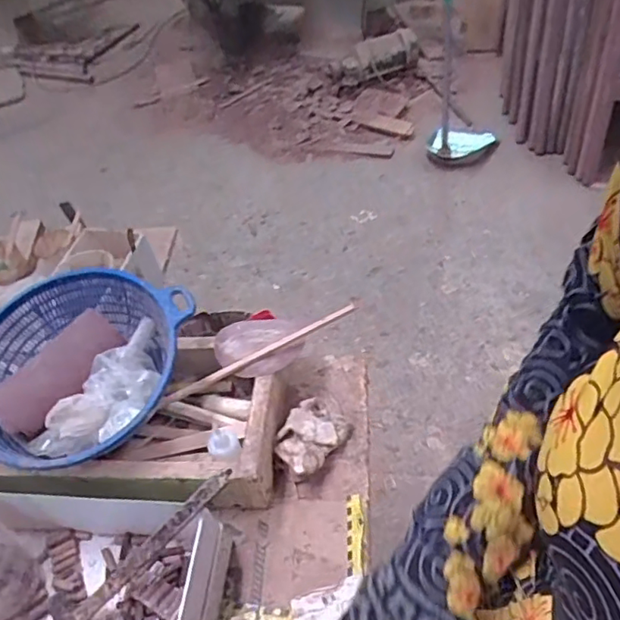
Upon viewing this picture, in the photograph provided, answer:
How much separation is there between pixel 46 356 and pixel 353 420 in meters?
0.379

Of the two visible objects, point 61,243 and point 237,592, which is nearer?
point 237,592

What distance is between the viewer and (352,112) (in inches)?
103.82

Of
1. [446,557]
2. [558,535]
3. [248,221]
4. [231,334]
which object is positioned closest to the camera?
[558,535]

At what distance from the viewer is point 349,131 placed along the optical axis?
8.395 ft

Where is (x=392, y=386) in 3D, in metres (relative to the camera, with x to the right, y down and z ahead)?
(0.248, 0.230, 1.678)

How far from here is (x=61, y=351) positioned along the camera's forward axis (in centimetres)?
66.1

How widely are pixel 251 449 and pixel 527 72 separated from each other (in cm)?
215.0

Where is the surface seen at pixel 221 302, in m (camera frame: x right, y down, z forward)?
(-0.320, -0.026, 2.036)

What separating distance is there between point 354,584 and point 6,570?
36.3 cm

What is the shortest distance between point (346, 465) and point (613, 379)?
44.7 cm

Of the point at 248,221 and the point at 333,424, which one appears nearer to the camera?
the point at 333,424

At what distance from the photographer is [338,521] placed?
63.6 centimetres

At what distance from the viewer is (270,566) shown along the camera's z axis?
608mm

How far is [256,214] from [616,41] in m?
1.397

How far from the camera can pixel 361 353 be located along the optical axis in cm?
179.4

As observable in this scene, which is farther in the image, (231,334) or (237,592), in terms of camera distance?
(231,334)

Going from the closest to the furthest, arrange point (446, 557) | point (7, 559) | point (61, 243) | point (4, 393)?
point (446, 557) < point (7, 559) < point (4, 393) < point (61, 243)

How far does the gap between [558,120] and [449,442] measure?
4.576 ft

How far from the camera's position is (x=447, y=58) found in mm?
2655

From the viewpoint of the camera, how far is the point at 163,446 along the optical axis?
69.4 cm

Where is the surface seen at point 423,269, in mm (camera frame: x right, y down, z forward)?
(407, -146, 2016)

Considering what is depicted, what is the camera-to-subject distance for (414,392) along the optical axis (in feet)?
5.446
